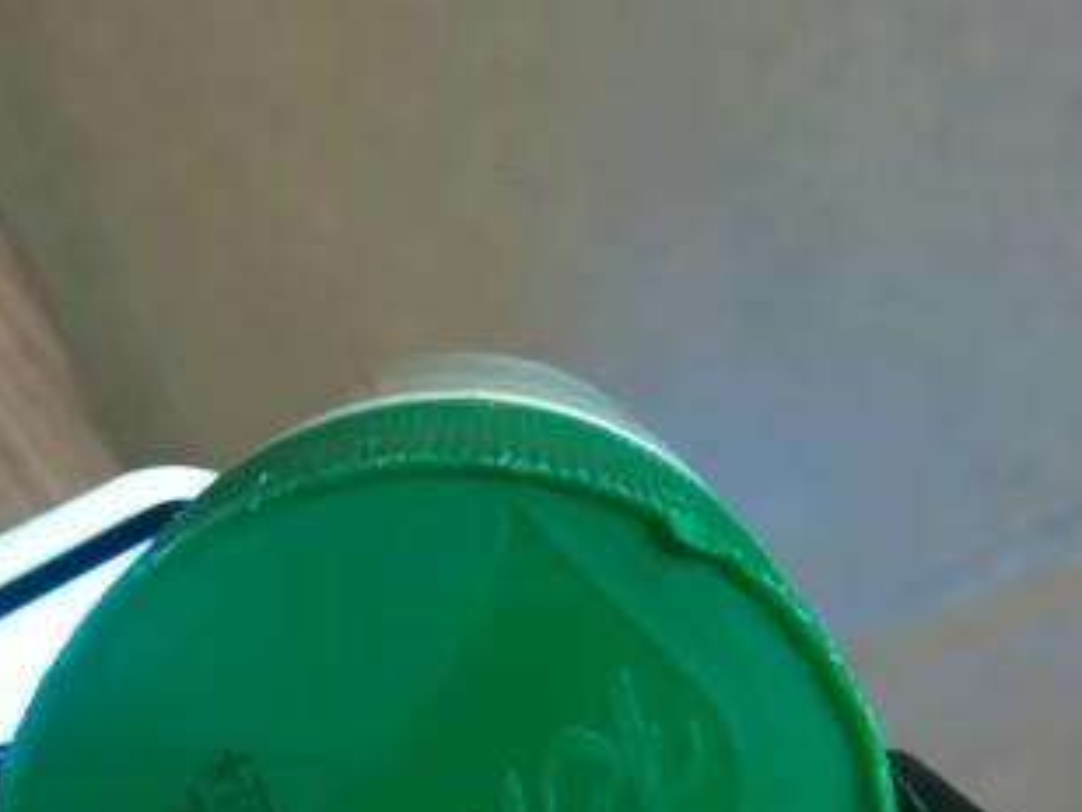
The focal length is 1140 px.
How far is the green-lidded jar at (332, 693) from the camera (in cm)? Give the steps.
True size ≈ 5.6 cm
Edge pixels: (36, 693), (856, 693)
Apparent size = 856 - 36 = 820 px
Distance = focal length * true size / apparent size = 1140 * 5.6 / 820 = 7.8 cm
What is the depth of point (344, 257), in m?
0.282
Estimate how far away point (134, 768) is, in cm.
7.8
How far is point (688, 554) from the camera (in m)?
0.074
